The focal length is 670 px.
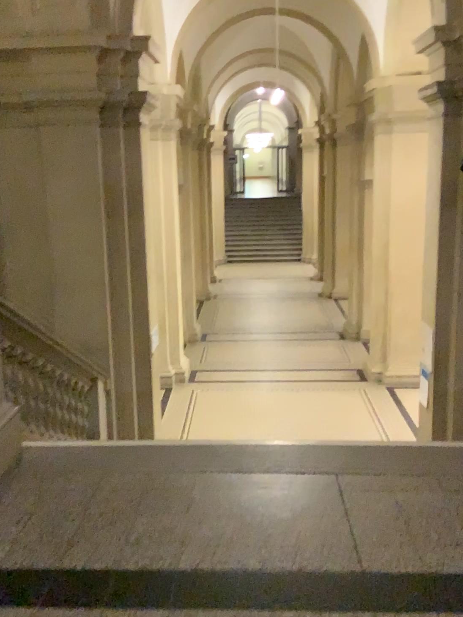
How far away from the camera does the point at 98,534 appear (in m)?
2.42

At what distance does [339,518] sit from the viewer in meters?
2.52

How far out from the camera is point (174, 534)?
242cm

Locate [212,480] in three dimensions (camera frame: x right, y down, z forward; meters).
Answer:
(-0.08, 0.72, 2.83)

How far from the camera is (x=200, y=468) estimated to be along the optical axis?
293cm

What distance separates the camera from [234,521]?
2.50m

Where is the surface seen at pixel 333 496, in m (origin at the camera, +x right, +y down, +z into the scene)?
(0.40, 0.74, 2.69)

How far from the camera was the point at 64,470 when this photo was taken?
289 cm

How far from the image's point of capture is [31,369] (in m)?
4.61

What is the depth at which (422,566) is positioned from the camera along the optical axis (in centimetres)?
221

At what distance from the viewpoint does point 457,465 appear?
2.90 metres
